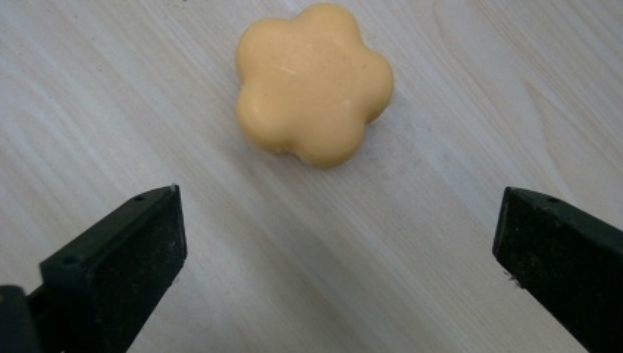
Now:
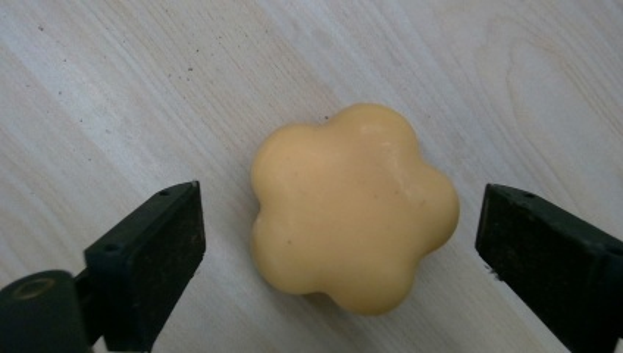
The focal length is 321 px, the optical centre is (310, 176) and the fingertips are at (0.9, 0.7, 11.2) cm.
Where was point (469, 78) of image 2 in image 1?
[404, 9]
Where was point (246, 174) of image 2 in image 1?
[230, 80]
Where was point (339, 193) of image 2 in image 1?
[302, 58]
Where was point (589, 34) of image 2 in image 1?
out of view
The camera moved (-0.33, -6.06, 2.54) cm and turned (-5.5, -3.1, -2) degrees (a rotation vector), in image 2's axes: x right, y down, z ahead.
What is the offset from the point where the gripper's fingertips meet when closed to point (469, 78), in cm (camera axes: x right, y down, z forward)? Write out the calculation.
In image 1: (404, 9)
Lens distortion: small
Corrected for the turn = (404, 9) rotated by (5.5, 3.1, 2) degrees = (436, -32)
Disparity in y = -32 - 78 = -110 px
Pixels from centre = -32 - 176 = -208 px
Depth = (focal length * move down - pixels from centre * move ahead) / disparity = (321 * (-6.06) - (-208) * 2.54) / (-110) = (-1945.26 - (-528.32)) / (-110) = -1416.94 / (-110) = 12.9 cm
Right of the camera = (x - centre x) * depth / focal length = (469 - 310) * 12.9 / 321 = 6.4 cm
Down from the camera = (y - centre y) * depth / focal length = (78 - 176) * 12.9 / 321 = -3.9 cm
Offset = (right, down, depth) - fingertips = (6.4, -3.9, 12.9) - (0.9, 0.7, 11.2) = (5.5, -4.6, 1.7) cm
Would closing now pinch that exact spot? no
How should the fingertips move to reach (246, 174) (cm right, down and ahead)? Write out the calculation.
In image 1: (230, 80)
Lens distortion: small
Corrected for the turn = (230, 80) rotated by (5.5, 3.1, 2) degrees = (250, 44)
Disparity in y = 44 - 174 = -130 px
Pixels from centre = 44 - 176 = -132 px
Depth = (focal length * move down - pixels from centre * move ahead) / disparity = (321 * (-6.06) - (-132) * 2.54) / (-130) = (-1945.26 - (-335.28)) / (-130) = -1609.98 / (-130) = 12.4 cm
Right of the camera = (x - centre x) * depth / focal length = (246 - 310) * 12.4 / 321 = -2.5 cm
Down from the camera = (y - centre y) * depth / focal length = (174 - 176) * 12.4 / 321 = -0.1 cm
Offset = (right, down, depth) - fingertips = (-2.5, -0.1, 12.4) - (0.9, 0.7, 11.2) = (-3.4, -0.8, 1.2) cm
Would closing now pinch that exact spot? maybe
